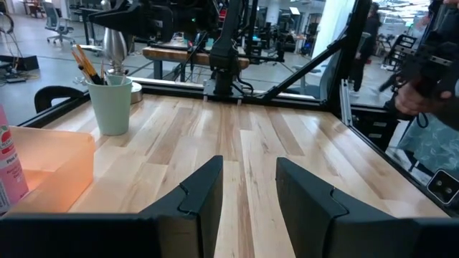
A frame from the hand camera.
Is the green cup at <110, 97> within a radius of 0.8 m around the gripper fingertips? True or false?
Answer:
True
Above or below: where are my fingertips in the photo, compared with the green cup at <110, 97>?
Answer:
Below
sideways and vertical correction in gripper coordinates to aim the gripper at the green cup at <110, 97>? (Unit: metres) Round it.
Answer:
Left 0.24 m, then down 0.03 m
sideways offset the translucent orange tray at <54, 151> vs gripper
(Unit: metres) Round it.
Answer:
Left 0.27 m
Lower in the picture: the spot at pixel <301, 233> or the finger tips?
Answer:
The spot at pixel <301, 233>
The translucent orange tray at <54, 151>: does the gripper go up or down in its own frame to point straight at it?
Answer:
Down
